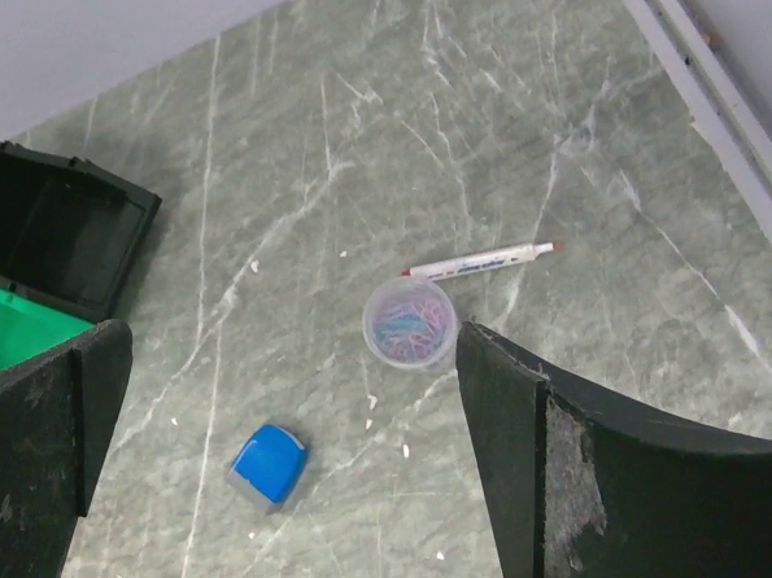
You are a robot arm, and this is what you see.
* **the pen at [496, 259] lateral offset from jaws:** right 134 mm
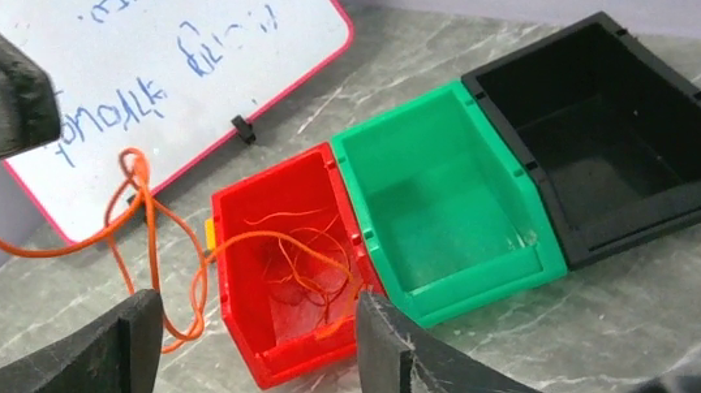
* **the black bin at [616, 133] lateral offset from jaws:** right 286 mm
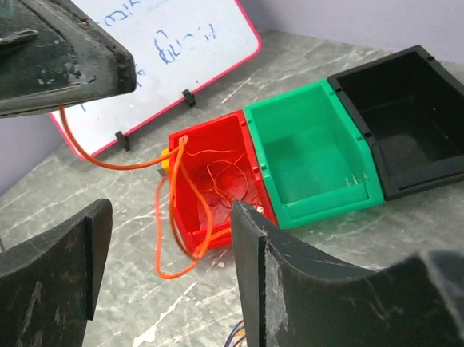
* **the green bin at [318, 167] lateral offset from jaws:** right 192 mm
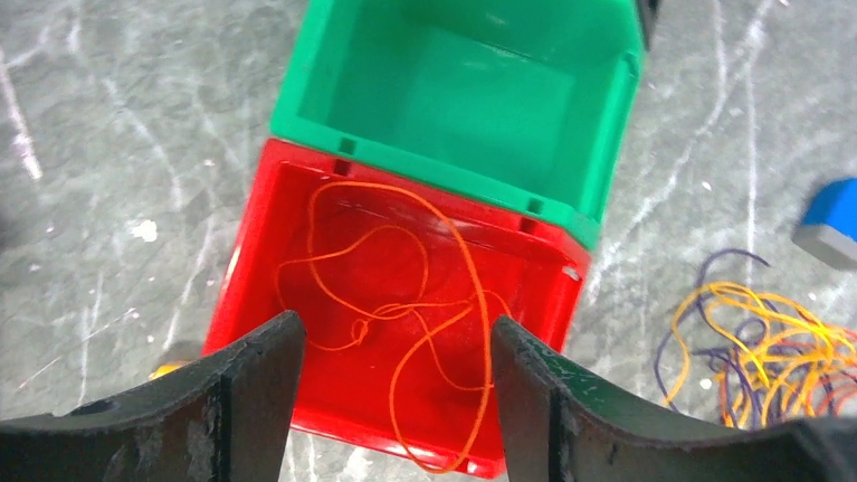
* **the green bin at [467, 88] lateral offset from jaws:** right 36 mm
